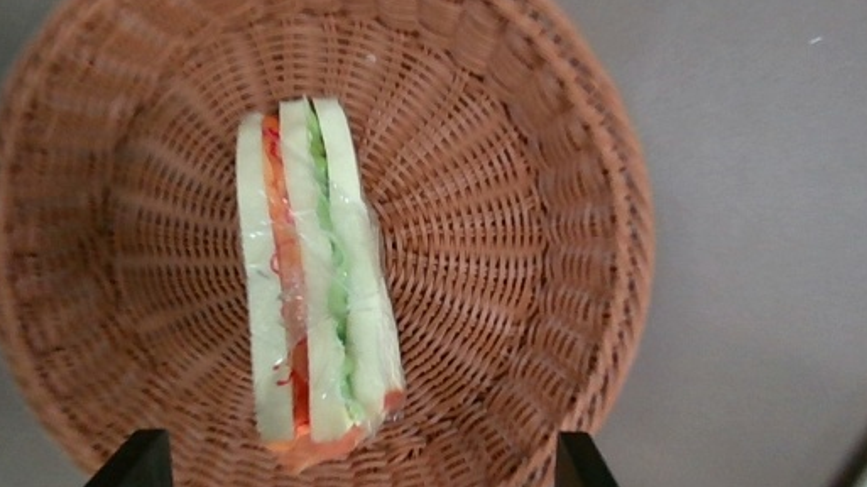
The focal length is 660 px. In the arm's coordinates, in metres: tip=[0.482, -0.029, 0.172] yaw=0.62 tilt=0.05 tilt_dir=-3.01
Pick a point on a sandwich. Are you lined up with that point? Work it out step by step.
Sandwich: at (311, 283)
Spot straight below the gripper: (391, 344)
Error right in the picture ~ -0.030 m
Error up in the picture ~ 0.022 m
Picture right, in the arm's axes = (cos(yaw), sin(yaw)) = (cos(0.62), sin(0.62)) = (0.814, 0.581)
Picture up, in the arm's axes = (-sin(yaw), cos(yaw)) = (-0.581, 0.814)
Move = error right * picture right + error up * picture up = -0.030 * (0.814, 0.581) + 0.022 * (-0.581, 0.814) = (-0.037, 0.000) m
New position = tip + move = (0.482, -0.029) + (-0.037, 0.000) = (0.445, -0.029) m
Distance to move = sqrt((-0.037)**2 + 0.000**2) = 0.037 m
Lined up (within 0.02 m)? 0.037 >= 0.02, so no
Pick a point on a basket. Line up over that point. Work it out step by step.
Basket: at (548, 156)
Spot straight below the gripper: (391, 344)
Error right in the picture ~ 0.066 m
Error up in the picture ~ 0.066 m
Picture right, in the arm's axes = (cos(yaw), sin(yaw)) = (cos(0.62), sin(0.62)) = (0.814, 0.581)
Picture up, in the arm's axes = (-sin(yaw), cos(yaw)) = (-0.581, 0.814)
Move = error right * picture right + error up * picture up = 0.066 * (0.814, 0.581) + 0.066 * (-0.581, 0.814) = (0.015, 0.092) m
New position = tip + move = (0.482, -0.029) + (0.015, 0.092) = (0.497, 0.063) m
Distance to move = sqrt(0.015**2 + 0.092**2) = 0.093 m
Lined up before the move (within 0.02 m)? 0.093 >= 0.02, so no
